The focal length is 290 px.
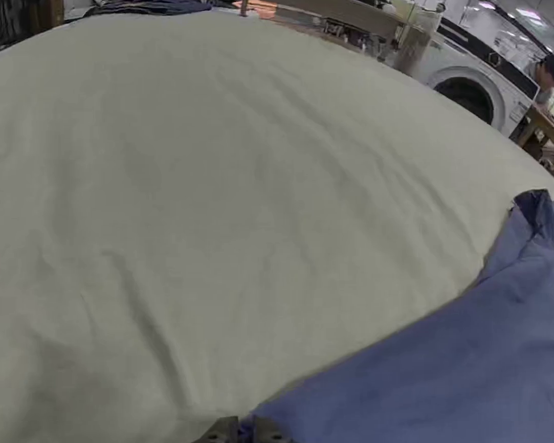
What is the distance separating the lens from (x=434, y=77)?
115.0 centimetres

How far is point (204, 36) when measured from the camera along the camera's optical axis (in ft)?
1.544

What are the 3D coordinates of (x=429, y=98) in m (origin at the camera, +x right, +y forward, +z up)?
(0.369, 0.628, 0.314)

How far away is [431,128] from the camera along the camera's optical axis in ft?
1.396

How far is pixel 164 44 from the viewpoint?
39.2 cm

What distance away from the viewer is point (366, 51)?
1539 mm

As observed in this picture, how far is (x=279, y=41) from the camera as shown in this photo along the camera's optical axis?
21.91 inches

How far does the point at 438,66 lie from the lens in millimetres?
1106

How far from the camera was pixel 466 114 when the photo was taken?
2.378 ft

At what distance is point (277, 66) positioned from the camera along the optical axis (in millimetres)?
397
